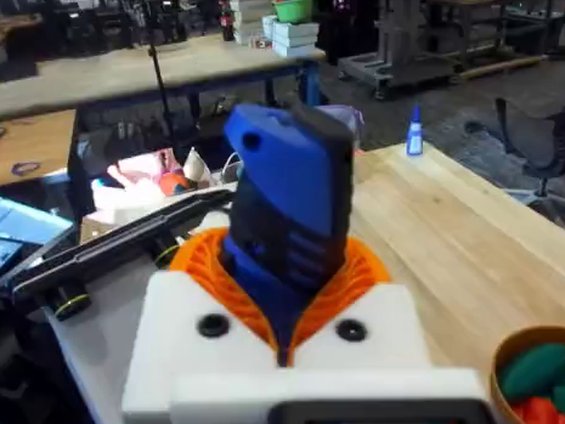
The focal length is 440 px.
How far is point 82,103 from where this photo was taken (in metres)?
1.773

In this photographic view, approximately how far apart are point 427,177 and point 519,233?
220 mm

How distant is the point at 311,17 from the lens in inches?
79.65

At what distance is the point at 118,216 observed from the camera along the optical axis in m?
0.849

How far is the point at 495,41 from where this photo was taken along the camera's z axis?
169.70 inches

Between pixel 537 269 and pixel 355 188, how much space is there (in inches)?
13.56

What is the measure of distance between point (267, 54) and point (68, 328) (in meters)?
2.069

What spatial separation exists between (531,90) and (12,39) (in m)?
4.074

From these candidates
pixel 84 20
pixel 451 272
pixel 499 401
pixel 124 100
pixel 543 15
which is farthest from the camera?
pixel 543 15

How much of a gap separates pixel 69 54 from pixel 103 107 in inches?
34.98

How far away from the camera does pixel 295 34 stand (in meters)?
1.992

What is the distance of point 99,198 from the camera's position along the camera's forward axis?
39.23 inches

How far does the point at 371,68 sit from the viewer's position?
12.683 feet

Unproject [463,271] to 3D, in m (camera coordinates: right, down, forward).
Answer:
(0.266, 0.088, 0.663)

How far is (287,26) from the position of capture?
1.965 metres

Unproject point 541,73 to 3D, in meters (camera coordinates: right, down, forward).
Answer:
(2.247, -1.207, 3.892)

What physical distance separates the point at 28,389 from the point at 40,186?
1049mm

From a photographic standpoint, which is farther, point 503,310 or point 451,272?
point 451,272

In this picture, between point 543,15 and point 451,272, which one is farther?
point 543,15

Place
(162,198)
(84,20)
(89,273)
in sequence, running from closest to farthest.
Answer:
(89,273), (162,198), (84,20)

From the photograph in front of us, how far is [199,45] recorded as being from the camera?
237.5 centimetres

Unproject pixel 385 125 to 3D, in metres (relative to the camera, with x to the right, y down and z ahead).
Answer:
(0.737, -0.619, 3.189)

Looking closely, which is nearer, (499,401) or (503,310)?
(499,401)
